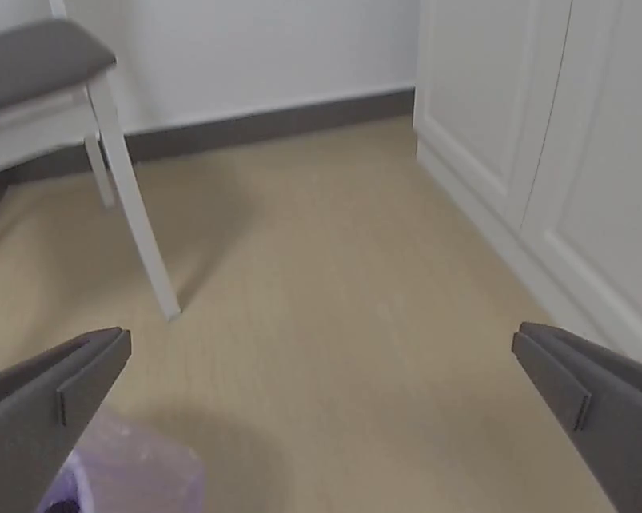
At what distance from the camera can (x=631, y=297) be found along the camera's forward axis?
0.46m

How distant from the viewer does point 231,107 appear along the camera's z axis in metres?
0.98

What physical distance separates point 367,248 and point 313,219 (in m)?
0.14

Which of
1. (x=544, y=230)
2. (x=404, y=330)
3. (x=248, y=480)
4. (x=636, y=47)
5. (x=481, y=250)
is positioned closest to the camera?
(x=636, y=47)

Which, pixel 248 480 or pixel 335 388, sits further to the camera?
pixel 335 388

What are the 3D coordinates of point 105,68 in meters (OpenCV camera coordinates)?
(-0.238, -0.191, 0.384)

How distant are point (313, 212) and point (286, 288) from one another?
20.6 centimetres

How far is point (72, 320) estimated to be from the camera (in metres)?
0.67

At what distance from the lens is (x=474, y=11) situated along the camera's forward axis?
0.57 m

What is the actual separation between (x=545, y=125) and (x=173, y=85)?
2.645 ft

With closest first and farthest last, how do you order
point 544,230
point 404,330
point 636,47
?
point 636,47, point 544,230, point 404,330

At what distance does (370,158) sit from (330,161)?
0.10m

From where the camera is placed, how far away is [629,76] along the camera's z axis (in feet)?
1.18

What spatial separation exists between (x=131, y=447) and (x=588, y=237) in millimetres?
568

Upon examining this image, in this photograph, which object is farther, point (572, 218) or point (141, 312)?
point (141, 312)

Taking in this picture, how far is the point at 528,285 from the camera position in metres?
0.69

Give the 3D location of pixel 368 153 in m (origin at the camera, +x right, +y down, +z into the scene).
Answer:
(0.120, -0.256, 1.020)

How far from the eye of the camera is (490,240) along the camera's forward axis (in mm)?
769

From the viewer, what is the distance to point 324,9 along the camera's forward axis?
33.90 inches

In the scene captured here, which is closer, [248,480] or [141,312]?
[248,480]

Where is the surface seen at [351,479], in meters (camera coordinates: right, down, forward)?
(0.037, 0.278, 0.511)

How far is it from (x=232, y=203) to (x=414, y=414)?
0.56 meters

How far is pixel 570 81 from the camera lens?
0.45 m
